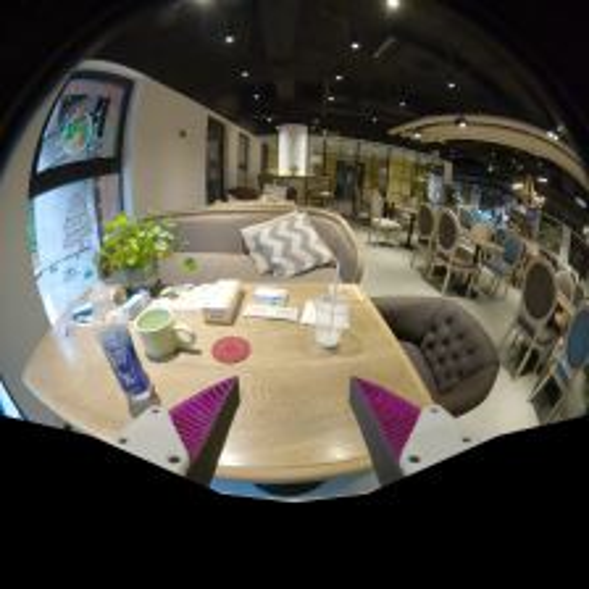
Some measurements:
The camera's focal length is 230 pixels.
Input: Could you tell me whether the chevron-patterned cushion seen at <290, 245> would fit into a gap 0.2 m wide? Reply YES or NO.
Output: NO
Input: Let me know the depth of the chevron-patterned cushion seen at <290, 245>. Use meters.
Output: 1.40 m
